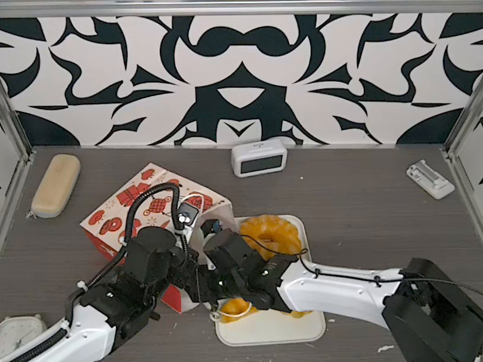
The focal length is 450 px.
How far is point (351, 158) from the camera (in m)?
1.192
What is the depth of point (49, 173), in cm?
111.8
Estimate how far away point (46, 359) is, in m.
0.495
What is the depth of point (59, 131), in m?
1.230
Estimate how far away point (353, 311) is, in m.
0.580
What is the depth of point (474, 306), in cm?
52.8
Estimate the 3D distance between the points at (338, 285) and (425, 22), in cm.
72.1
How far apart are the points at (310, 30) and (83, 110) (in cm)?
60.4
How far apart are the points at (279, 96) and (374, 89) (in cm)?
23.9
